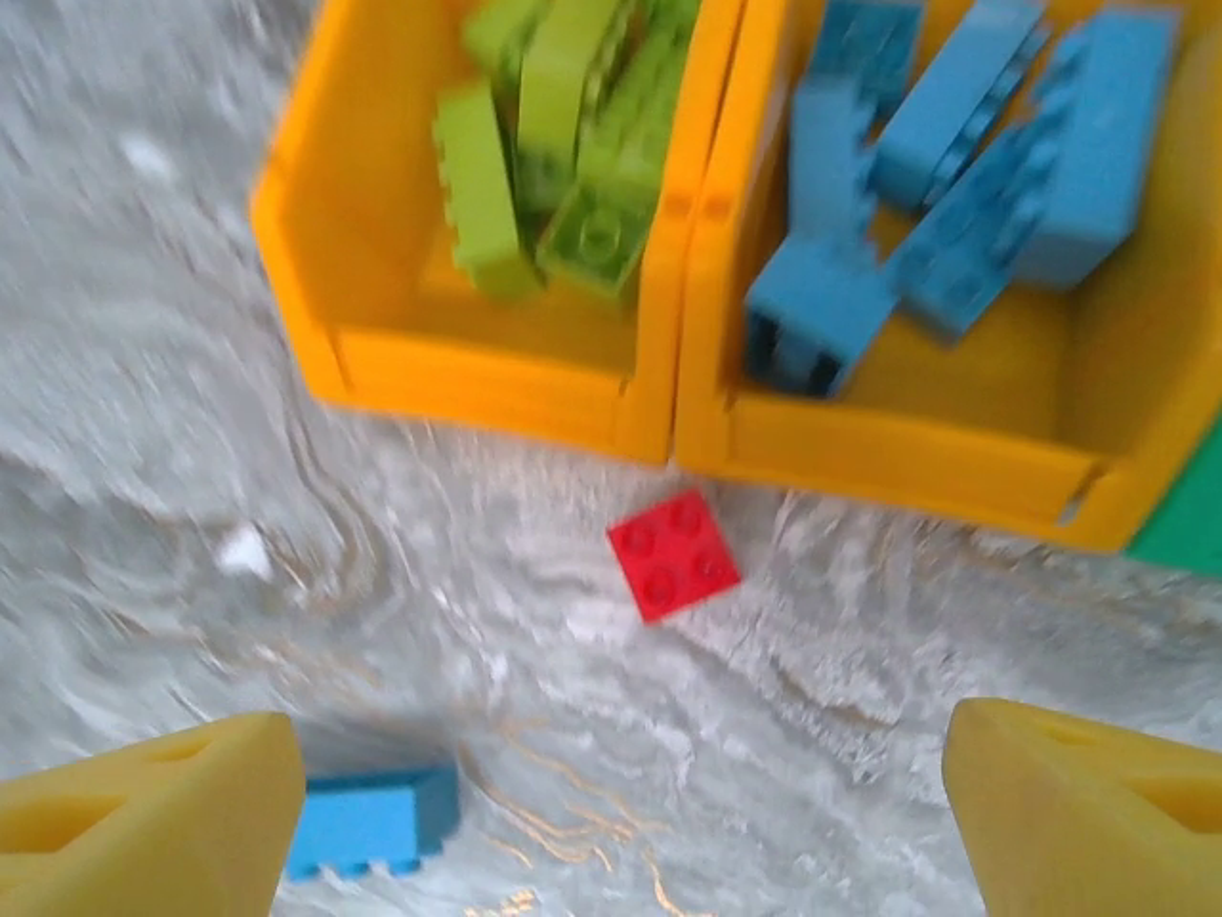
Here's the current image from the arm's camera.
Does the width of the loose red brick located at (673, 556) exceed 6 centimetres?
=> No.
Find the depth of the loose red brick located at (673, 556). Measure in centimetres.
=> Roughly 22.3 centimetres.
